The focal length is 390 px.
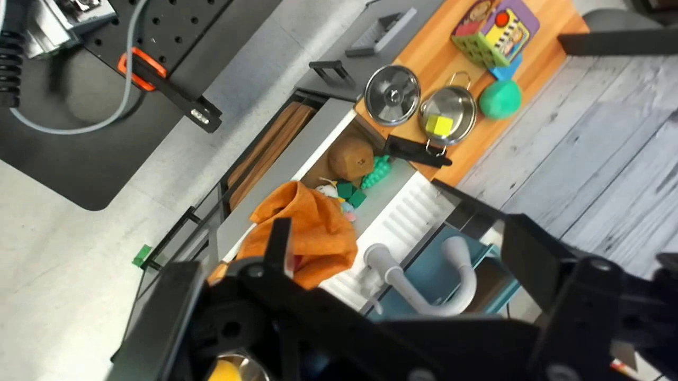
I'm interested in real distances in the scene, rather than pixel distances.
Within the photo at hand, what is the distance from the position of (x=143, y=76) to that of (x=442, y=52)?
427 mm

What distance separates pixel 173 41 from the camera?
0.378 m

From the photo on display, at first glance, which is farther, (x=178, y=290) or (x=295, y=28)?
(x=295, y=28)

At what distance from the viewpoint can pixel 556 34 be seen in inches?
24.03

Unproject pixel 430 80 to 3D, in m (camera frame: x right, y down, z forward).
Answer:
(0.143, -0.174, 0.608)

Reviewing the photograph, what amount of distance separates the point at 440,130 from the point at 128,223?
94.9cm

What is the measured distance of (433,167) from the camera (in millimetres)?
663

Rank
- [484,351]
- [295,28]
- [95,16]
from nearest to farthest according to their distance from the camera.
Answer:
1. [484,351]
2. [95,16]
3. [295,28]

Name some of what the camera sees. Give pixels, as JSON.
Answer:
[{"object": "ball", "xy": [225, 371]}]

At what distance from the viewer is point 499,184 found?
62.1 cm

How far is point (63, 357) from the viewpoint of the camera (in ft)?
3.901

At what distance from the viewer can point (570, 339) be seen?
78mm

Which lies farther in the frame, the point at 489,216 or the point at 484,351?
the point at 489,216

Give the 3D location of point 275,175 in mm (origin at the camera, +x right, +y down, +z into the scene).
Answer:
(-115, -30, 702)

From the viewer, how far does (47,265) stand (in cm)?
110.4

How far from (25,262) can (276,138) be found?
2.706 feet

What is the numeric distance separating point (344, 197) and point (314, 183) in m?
0.059

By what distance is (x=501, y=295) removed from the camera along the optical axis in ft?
1.884
